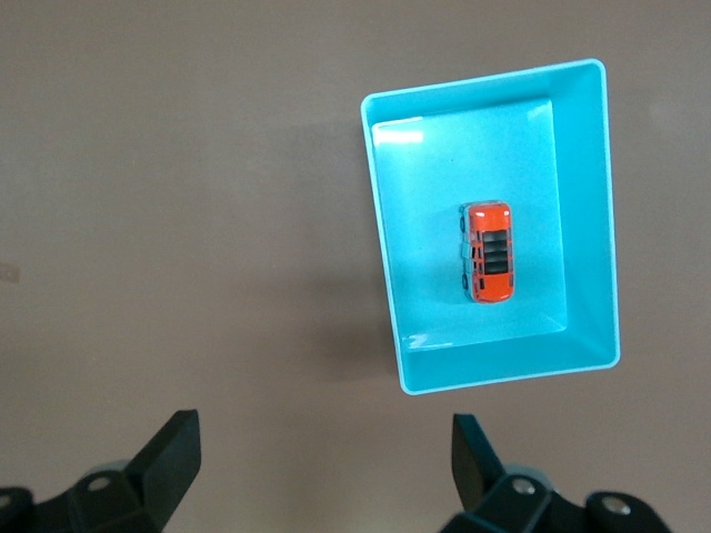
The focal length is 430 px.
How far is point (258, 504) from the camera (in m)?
0.61
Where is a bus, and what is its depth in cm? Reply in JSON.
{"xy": [489, 251], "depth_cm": 48.7}
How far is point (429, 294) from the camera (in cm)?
55.8
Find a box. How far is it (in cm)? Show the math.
Pixel: (589, 212)
Endpoints: (481, 78), (523, 378)
Apparent span = √((523 - 481)² + (378 - 78)²) = 303 px
Real span ≈ 32.1 cm
Depth = focal length · real span / apparent span = 430 · 32.1 / 303 = 45.6 cm
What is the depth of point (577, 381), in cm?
57.2
